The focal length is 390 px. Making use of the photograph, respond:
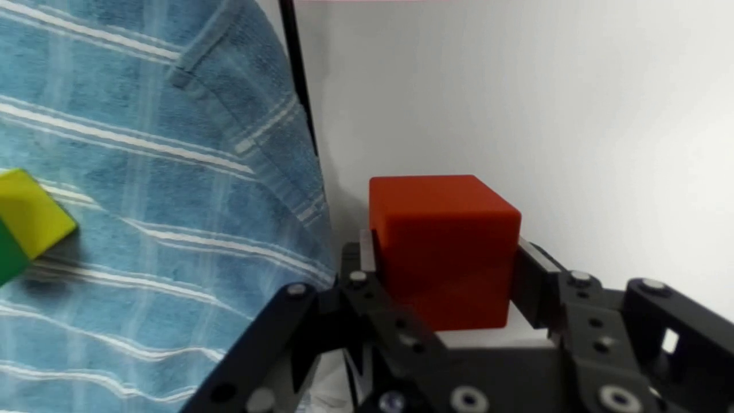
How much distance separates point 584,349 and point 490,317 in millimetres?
70

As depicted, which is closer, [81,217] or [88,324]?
[81,217]

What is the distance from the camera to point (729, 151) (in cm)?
26.9

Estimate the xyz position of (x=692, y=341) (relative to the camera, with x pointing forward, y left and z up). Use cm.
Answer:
(9.9, -8.4, -3.4)

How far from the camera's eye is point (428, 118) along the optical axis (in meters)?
0.250

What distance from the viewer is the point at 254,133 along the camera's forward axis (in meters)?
0.239

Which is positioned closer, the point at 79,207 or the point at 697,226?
the point at 79,207

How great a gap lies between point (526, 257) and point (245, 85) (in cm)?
17.2

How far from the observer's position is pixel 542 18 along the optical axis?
0.749ft

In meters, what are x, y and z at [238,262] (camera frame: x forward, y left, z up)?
(0.281, 0.088, -0.040)

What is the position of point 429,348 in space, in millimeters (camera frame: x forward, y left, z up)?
(86, -15, -31)

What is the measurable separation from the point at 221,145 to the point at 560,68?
0.216 m

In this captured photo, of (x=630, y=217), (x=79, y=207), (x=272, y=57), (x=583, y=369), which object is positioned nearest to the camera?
(x=583, y=369)

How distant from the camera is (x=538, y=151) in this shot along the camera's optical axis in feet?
0.860

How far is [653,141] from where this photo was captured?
10.35 inches

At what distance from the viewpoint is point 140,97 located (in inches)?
9.25

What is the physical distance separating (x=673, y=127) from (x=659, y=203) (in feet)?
0.186

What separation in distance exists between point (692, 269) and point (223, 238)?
1.179 feet

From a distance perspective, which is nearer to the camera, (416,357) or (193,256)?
(416,357)

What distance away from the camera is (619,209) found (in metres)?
0.284

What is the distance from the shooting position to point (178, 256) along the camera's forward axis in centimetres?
27.3

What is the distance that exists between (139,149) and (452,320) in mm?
212

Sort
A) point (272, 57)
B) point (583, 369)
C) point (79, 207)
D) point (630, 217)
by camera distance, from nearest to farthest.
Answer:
point (583, 369)
point (272, 57)
point (79, 207)
point (630, 217)
